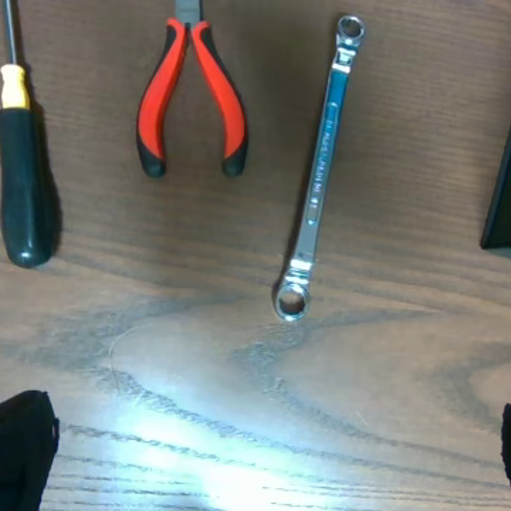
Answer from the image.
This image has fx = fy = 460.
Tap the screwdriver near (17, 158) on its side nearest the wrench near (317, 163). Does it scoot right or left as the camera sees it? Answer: Left
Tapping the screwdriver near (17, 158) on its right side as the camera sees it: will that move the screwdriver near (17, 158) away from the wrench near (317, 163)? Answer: Yes
